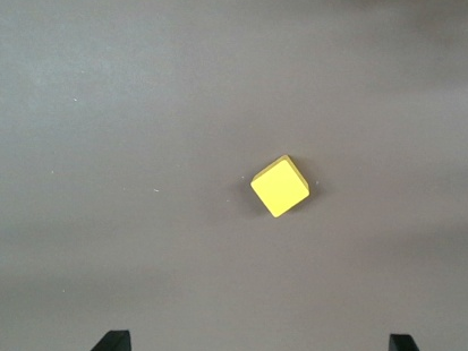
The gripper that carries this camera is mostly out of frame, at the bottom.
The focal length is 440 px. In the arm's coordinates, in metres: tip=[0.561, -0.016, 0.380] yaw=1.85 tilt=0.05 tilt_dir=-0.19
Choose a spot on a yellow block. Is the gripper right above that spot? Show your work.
Yellow block: at (281, 188)
Where the gripper would land: (287, 191)
Offset right in the picture ~ -0.006 m
Offset up in the picture ~ 0.003 m
Picture right, in the arm's axes = (cos(yaw), sin(yaw)) = (cos(1.85), sin(1.85)) = (-0.276, 0.961)
Picture up, in the arm's axes = (-sin(yaw), cos(yaw)) = (-0.961, -0.276)
Move = offset right * picture right + offset up * picture up = -0.006 * (-0.276, 0.961) + 0.003 * (-0.961, -0.276) = (-0.001, -0.007) m
Target = tip + move = (0.561, -0.016) + (-0.001, -0.007) = (0.560, -0.023) m
Distance to move = sqrt((-0.001)**2 + (-0.007)**2) = 0.007 m
Lined up (within 0.02 m)? 0.007 < 0.02, so yes
